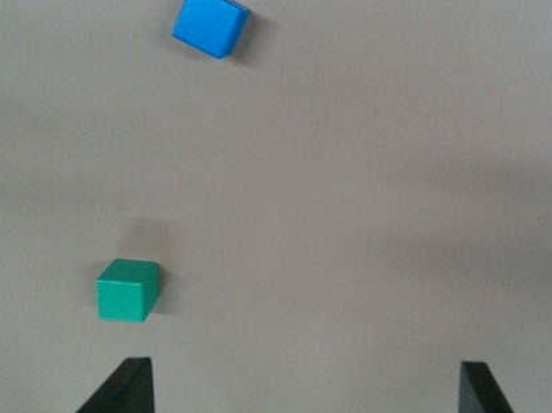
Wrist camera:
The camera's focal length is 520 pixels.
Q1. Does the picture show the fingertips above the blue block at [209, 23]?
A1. no

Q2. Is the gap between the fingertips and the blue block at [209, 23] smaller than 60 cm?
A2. yes

